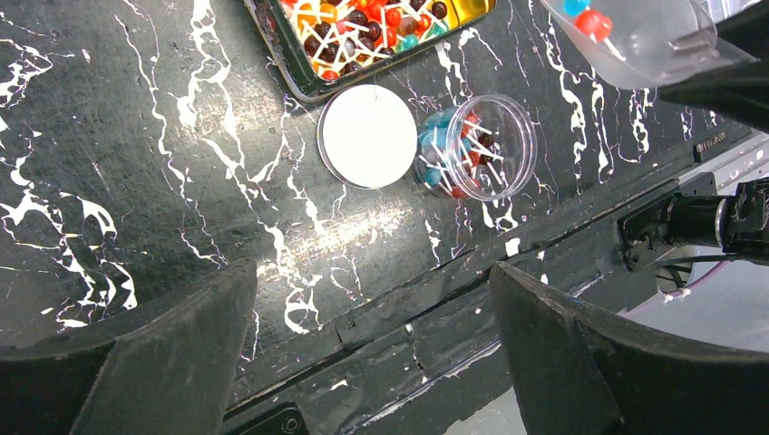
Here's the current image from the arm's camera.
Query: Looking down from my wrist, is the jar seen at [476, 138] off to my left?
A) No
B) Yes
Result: A
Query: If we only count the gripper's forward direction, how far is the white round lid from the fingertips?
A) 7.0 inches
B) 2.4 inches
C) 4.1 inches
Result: A
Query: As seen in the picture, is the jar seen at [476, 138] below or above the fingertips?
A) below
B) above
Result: B
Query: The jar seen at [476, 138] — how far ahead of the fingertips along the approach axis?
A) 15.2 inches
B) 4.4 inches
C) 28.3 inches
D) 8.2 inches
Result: D
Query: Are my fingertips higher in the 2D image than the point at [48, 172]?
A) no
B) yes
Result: A
